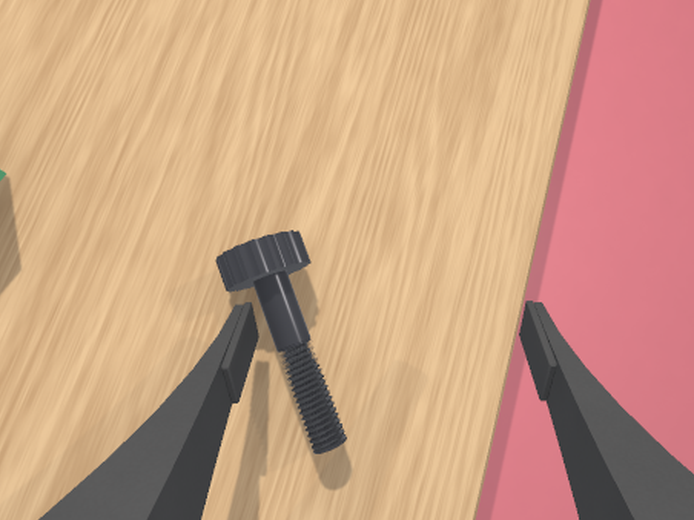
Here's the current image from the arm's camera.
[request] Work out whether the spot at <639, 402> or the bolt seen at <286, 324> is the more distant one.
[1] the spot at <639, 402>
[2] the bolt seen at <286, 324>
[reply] [1]
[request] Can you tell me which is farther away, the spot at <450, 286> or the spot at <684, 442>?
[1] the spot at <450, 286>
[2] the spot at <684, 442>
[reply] [2]
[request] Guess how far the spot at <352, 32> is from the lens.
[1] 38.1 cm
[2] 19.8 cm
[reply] [2]
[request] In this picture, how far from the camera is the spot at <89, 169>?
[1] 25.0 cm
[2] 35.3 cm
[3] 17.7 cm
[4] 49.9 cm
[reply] [3]
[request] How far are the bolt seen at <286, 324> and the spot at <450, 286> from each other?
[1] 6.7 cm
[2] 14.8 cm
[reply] [1]
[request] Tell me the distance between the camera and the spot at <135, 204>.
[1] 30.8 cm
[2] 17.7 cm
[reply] [2]
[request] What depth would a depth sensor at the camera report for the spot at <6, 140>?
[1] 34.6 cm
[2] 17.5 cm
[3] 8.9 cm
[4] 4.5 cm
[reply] [2]
